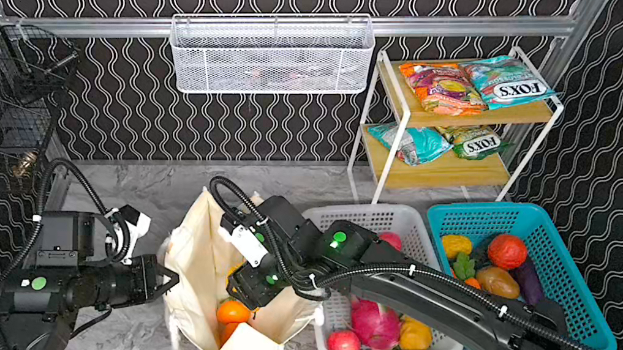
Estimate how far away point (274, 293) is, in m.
0.695
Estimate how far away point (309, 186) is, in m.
1.176
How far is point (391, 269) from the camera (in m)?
0.505
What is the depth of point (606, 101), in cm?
89.3
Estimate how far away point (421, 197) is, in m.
1.158
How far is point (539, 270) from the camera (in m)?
0.980
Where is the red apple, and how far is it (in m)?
(340, 342), 0.855 m
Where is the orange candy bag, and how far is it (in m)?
(448, 89), 0.831 m
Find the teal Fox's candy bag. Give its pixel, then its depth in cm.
(501, 82), 84.2 cm
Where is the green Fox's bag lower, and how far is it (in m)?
(475, 141), 1.009 m
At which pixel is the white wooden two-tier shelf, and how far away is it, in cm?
(399, 95), 84.8 cm
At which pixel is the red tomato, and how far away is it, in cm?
(507, 251), 95.6 cm
